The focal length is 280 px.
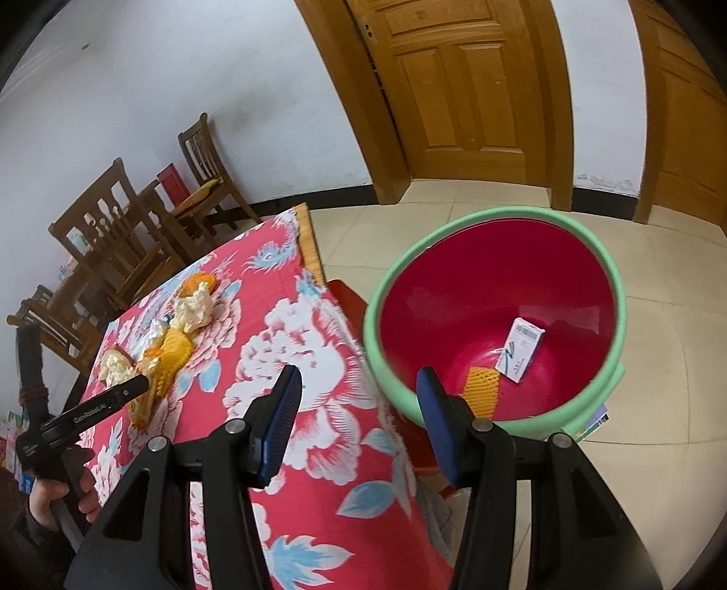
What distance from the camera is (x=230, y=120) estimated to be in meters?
1.334

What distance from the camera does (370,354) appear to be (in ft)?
0.757

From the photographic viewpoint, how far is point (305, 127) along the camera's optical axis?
124.4 cm

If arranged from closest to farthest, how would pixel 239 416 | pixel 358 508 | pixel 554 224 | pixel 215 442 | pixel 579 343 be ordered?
pixel 215 442 → pixel 358 508 → pixel 239 416 → pixel 554 224 → pixel 579 343

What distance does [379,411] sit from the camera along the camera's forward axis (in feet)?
0.614

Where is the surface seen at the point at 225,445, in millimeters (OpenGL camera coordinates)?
(-38, -40, -63)

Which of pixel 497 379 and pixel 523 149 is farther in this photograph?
pixel 523 149

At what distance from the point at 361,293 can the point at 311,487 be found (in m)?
0.947

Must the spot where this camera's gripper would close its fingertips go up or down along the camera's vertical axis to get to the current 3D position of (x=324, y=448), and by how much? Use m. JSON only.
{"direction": "down", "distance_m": 0.062}

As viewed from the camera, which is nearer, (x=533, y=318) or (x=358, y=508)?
(x=358, y=508)

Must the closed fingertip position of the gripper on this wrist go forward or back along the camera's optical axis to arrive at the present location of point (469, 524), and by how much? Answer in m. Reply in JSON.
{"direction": "back", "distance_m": 0.087}

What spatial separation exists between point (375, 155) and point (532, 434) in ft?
4.413

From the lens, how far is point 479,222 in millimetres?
296

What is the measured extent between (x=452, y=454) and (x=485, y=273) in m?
0.311

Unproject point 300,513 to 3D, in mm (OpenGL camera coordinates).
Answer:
(-39, -137, -139)

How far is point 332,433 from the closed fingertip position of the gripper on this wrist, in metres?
0.070

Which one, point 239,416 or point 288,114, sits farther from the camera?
point 288,114

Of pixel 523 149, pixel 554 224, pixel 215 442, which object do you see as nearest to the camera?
pixel 215 442

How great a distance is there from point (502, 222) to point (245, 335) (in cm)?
30.9

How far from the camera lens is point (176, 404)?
0.236m

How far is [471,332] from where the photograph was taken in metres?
0.409

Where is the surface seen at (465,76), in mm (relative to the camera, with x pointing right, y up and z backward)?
(480, 1030, -909)

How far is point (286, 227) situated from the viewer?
402mm

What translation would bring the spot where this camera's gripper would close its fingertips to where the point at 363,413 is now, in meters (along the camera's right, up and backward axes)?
(0.001, -0.039, -0.049)

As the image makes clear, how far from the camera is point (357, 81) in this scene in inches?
39.16

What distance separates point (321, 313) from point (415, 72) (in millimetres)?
1382

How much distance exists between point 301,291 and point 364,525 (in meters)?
0.220
